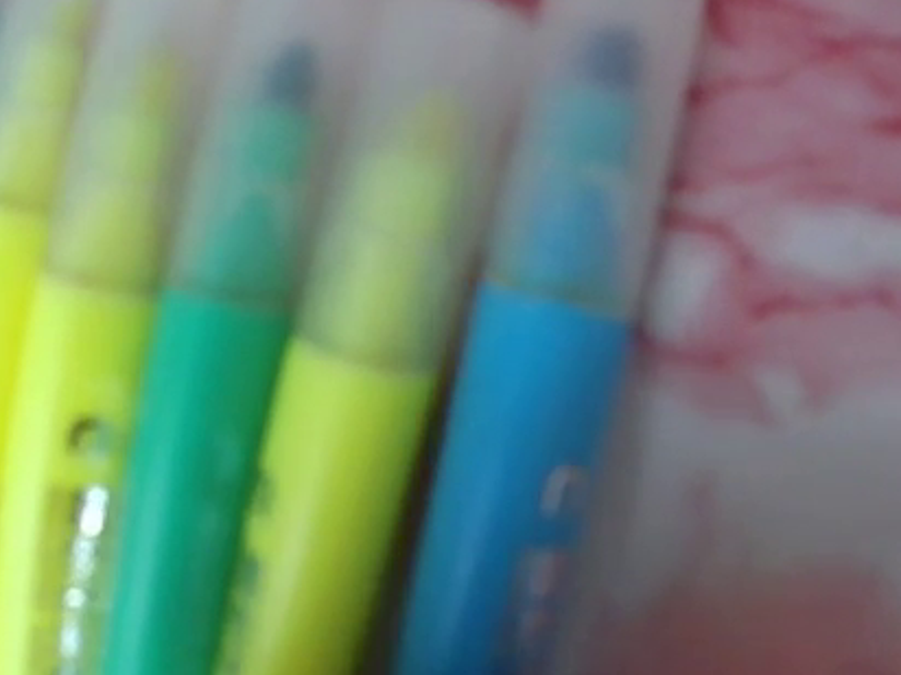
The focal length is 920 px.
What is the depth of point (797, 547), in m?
0.091
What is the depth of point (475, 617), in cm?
8.4
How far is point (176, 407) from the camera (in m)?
0.089
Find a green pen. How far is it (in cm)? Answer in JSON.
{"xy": [278, 97], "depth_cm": 9.1}
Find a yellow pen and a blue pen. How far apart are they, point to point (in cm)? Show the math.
Yellow pen: at (401, 226), depth ≈ 8.9 cm
Blue pen: at (547, 341), depth ≈ 8.3 cm
Gap across the image ≈ 1.8 cm
Depth gap = 8.9 − 8.3 = 0.6 cm
Straight-line distance = √(gap across the image² + depth gap²) = √(1.8² + 0.6²) = 1.9 cm
